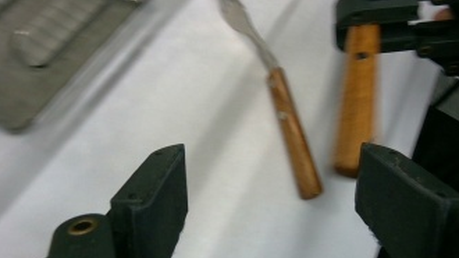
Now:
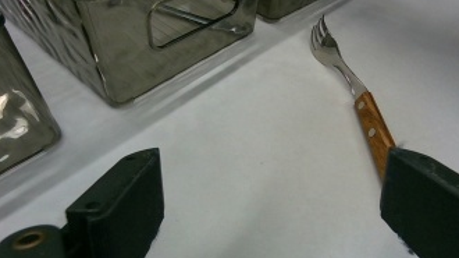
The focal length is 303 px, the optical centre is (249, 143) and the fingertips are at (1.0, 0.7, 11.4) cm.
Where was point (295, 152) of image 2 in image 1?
[213, 147]
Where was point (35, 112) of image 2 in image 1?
out of view
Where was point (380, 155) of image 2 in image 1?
[291, 138]
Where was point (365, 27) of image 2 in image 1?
out of view
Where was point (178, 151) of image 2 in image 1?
[97, 171]
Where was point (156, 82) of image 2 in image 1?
[53, 91]
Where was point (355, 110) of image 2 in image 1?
[268, 87]
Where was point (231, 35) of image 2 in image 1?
[127, 4]
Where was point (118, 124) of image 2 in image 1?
[25, 154]
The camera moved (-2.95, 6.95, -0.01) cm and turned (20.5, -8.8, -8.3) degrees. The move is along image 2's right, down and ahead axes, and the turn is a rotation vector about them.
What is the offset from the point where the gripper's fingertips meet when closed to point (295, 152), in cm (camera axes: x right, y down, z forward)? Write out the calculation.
Same point in image 1: (213, 147)
Lens distortion: small
Without the rotation = (213, 147) rotated by (-20.5, 8.8, 8.3) degrees = (251, 258)
Shift in y = 258 - 152 = 106 px
Pixels from centre = 258 - 143 = 115 px
Depth = (focal length * move down - pixels from centre * move ahead) / shift = (303 * 6.95 - 115 * (-0.01)) / 106 = (2105.85 - (-1.15)) / 106 = 2107 / 106 = 19.9 cm
Right of the camera = (x - centre x) * depth / focal length = (295 - 249) * 19.9 / 303 = 3.0 cm
Down from the camera = (y - centre y) * depth / focal length = (152 - 143) * 19.9 / 303 = 0.6 cm
From the fingertips = (right, down, depth) - fingertips = (3.0, 0.6, 19.9) - (1.0, 0.7, 11.4) = (2.0, -0.1, 8.5) cm
Between the fingers? no
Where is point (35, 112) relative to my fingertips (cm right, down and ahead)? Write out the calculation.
Same point in image 1: out of view, so can't triangulate
Depth: about 15.8 cm
Right of the camera: about -11.3 cm
Down from the camera: about -1.7 cm
From the fingertips = (right, down, depth) - fingertips = (-11.3, -1.7, 15.8) - (1.0, 0.7, 11.4) = (-12.3, -2.4, 4.4) cm
Between the fingers? no
